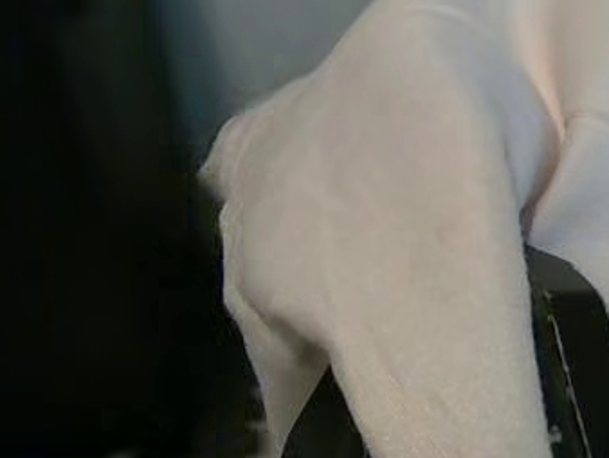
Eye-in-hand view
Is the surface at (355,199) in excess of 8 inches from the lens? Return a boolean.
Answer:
False
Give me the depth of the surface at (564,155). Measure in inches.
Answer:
About 4.2 inches.
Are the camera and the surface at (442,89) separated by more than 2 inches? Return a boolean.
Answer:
True
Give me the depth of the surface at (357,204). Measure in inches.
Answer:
About 3.1 inches.
